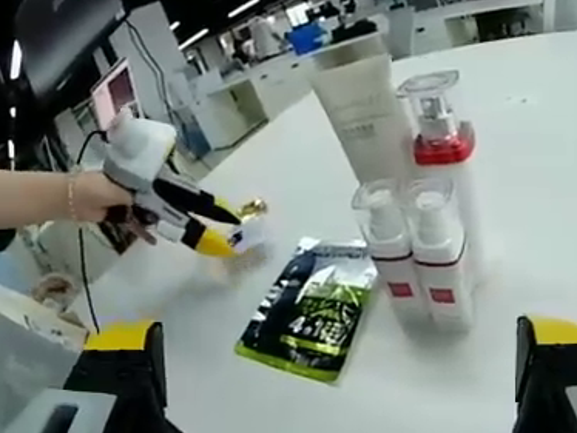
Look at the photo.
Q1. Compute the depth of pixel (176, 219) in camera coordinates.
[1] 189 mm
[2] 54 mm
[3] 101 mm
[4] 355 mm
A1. 4

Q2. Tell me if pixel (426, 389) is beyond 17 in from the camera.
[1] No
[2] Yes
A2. 1

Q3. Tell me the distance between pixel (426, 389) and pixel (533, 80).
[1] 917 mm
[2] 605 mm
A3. 2

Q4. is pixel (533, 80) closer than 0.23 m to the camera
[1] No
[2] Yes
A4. 1

